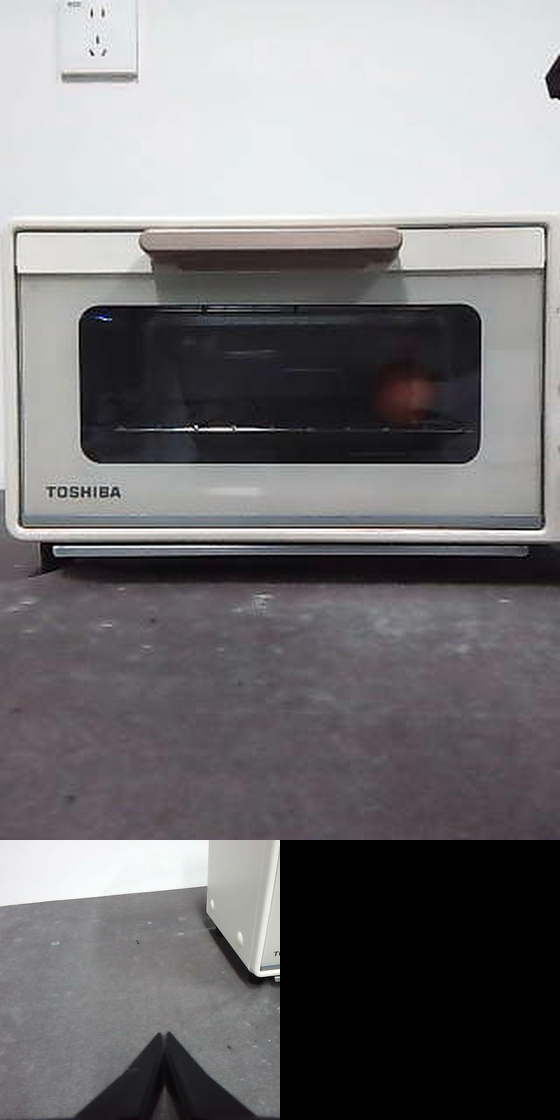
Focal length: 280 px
Query: What up/down adjustment of the end effector, in its own frame, centers it on the oven located at x=259, y=899? Measure in m.
Result: Up by 0.042 m.
Query: Looking down the gripper's axis, how far ahead of the tips is the oven located at x=259, y=899? Measure in m.
Result: Approx. 0.185 m.
Query: Is it a move to the right to line the TCP up with the oven located at x=259, y=899? Write 1 for yes and 0 for no.
Result: 1
